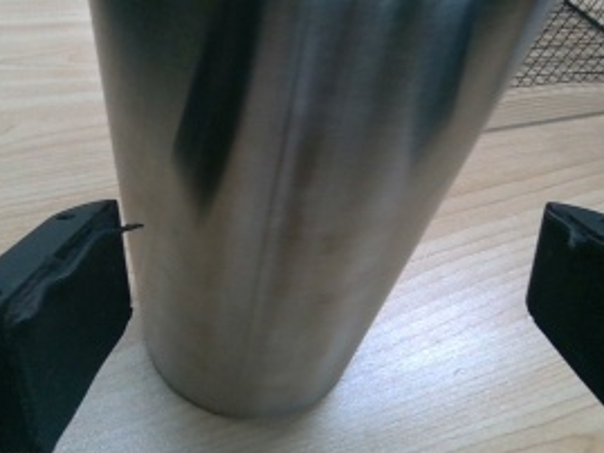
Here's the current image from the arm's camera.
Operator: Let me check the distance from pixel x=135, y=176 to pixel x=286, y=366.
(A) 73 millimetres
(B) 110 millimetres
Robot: (A)
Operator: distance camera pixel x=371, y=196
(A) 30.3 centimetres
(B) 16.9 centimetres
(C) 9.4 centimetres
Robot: (C)
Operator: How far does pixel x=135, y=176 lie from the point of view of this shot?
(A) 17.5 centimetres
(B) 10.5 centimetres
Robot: (B)
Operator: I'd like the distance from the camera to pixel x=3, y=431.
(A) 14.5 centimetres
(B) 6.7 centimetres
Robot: (B)
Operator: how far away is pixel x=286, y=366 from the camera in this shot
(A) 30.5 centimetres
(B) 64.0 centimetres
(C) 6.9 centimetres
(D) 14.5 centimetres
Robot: (D)
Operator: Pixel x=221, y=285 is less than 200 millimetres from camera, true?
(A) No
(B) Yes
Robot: (B)
